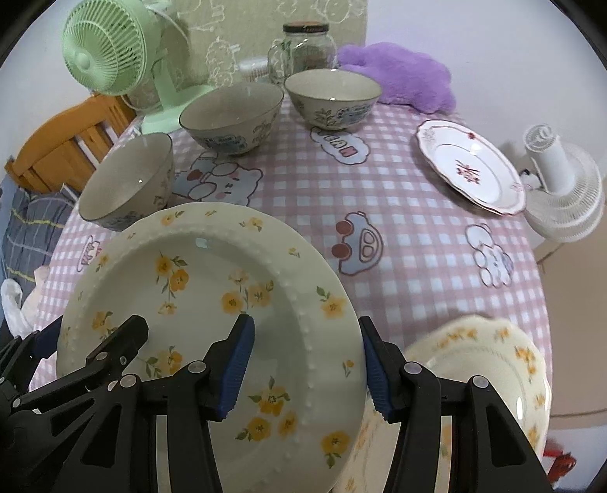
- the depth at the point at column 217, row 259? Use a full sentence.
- From the lens, the point at column 217, row 259 is about 13.7 cm away.
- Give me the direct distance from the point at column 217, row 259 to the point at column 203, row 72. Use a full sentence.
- Between the point at column 217, row 259 and the point at column 203, row 72, the distance is 48.7 cm.
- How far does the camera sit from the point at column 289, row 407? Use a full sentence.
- The point at column 289, row 407 sits 8.8 cm from the camera.
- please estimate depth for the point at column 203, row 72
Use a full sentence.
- Measured from the camera, the point at column 203, row 72 is 38.4 cm away.
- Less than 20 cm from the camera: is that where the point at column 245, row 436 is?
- Yes.
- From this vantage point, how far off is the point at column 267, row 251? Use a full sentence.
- The depth of the point at column 267, row 251 is 12.4 cm.
